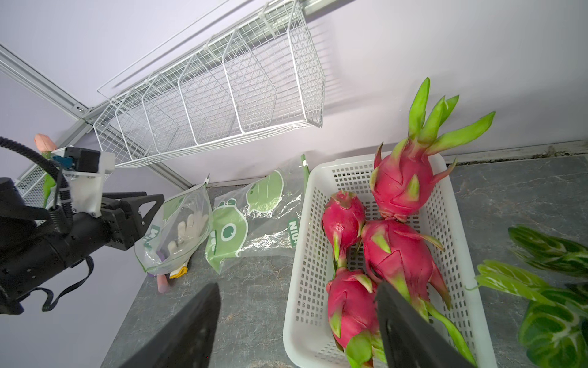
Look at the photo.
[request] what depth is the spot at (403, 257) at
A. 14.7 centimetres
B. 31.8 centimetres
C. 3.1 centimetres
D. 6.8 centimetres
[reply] B
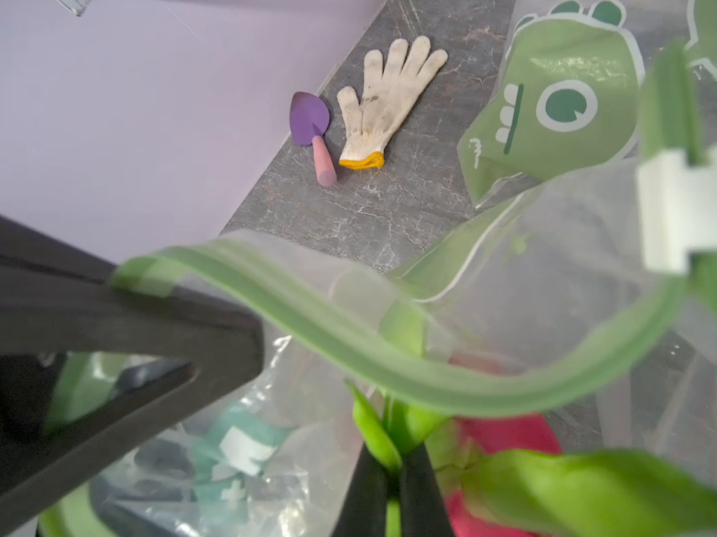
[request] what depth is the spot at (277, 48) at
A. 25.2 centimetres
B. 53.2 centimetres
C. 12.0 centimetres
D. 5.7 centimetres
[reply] B
